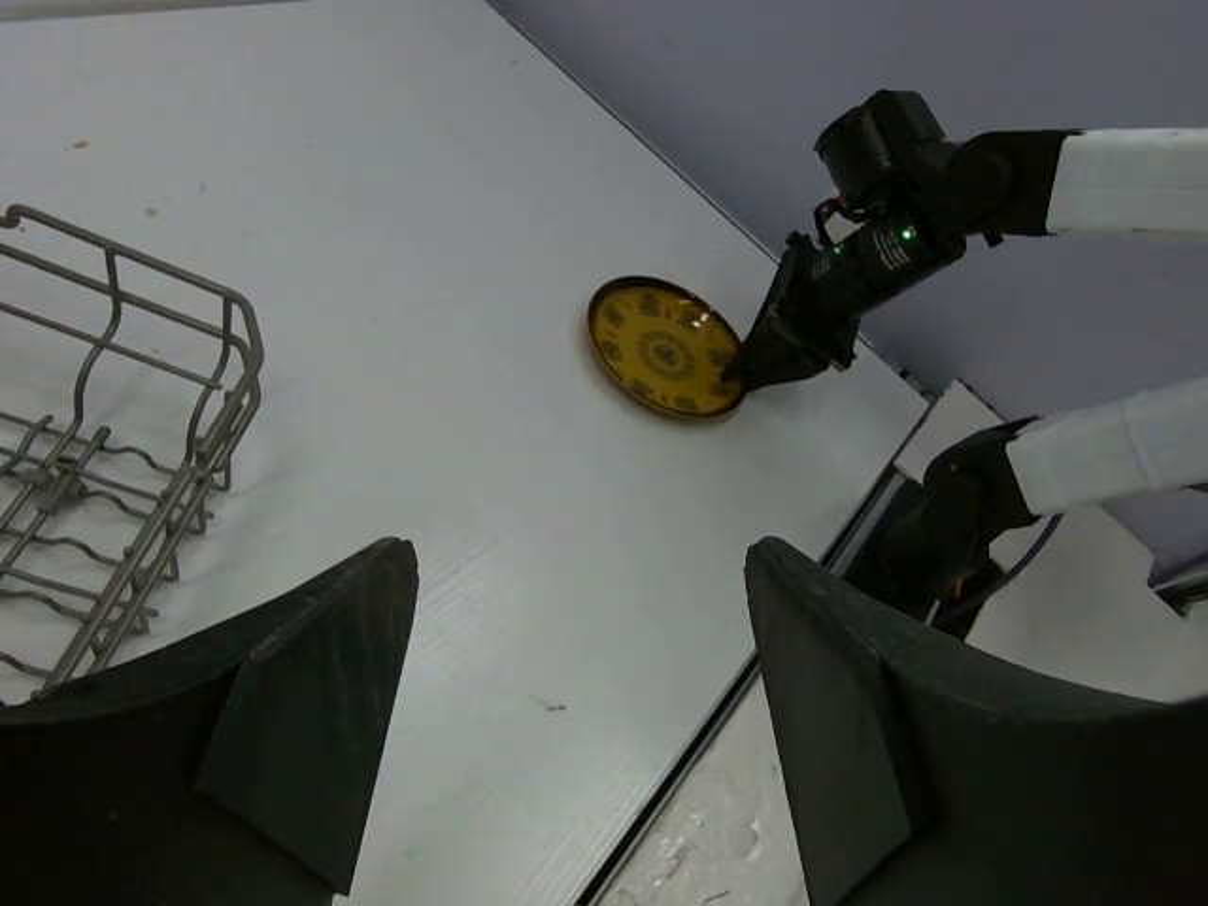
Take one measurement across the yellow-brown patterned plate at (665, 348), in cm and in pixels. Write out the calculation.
True size ≈ 14.8 cm
Edge pixels: (594, 300), (741, 398)
Size in the image = √((741 − 594)² + (398 − 300)²) = 177 px
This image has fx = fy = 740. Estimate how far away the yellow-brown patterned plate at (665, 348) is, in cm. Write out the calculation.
Depth = focal length × true size / size in the image = 740 × 14.8 / 177 = 61.9 cm
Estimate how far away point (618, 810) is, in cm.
40.9
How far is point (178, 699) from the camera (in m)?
0.069
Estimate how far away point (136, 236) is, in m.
0.476
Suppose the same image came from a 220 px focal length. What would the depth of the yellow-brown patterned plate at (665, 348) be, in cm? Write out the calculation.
Depth = focal length × true size / size in the image = 220 × 14.8 / 177 = 18.4 cm
